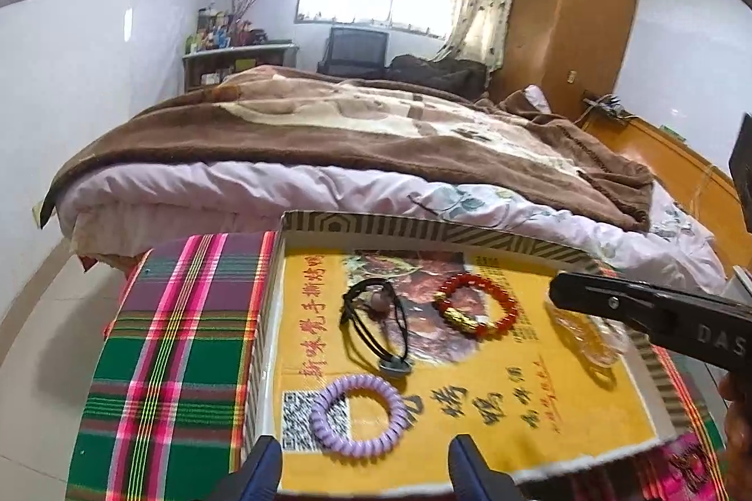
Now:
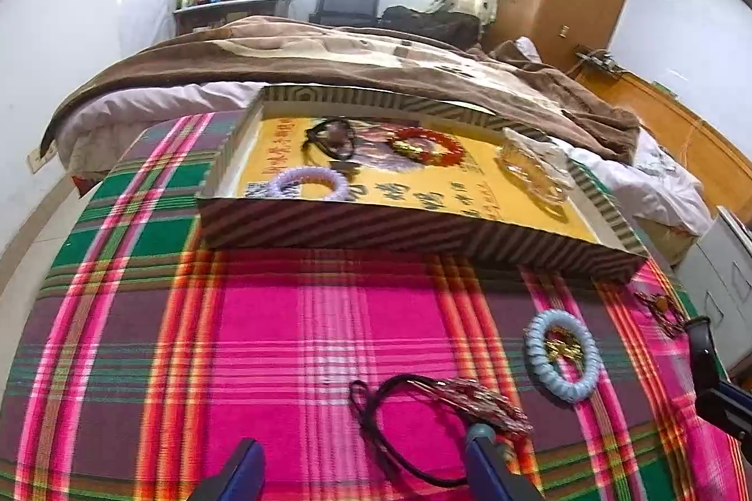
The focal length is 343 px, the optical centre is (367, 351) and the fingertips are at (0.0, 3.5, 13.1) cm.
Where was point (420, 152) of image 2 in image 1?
[475, 326]
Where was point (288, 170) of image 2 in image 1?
[331, 380]
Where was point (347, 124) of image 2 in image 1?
[391, 287]
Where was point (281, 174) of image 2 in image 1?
[323, 384]
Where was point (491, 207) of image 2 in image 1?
[548, 397]
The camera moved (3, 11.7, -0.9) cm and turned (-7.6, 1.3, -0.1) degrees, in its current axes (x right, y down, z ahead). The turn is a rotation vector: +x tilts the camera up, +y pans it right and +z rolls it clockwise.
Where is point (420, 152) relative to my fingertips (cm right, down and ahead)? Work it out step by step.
Match in image 1: (475, 326)
Lens distortion: too large to triangulate
Depth by eye ~ 25.1 cm
Right of the camera ~ 4.4 cm
Down from the camera ~ -16.7 cm
Offset = (right, down, depth) - fingertips = (4.4, -16.7, 25.1) - (0.0, 3.5, 13.1) = (4.4, -20.2, 12.0) cm
Between the fingers? no
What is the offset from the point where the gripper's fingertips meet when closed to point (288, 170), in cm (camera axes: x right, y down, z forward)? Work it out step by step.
Match in image 1: (331, 380)
Lens distortion: too large to triangulate
Depth by eye ~ 20.8 cm
Right of the camera ~ -5.4 cm
Down from the camera ~ -12.4 cm
Offset = (right, down, depth) - fingertips = (-5.4, -12.4, 20.8) - (0.0, 3.5, 13.1) = (-5.4, -15.9, 7.7) cm
Between the fingers? no
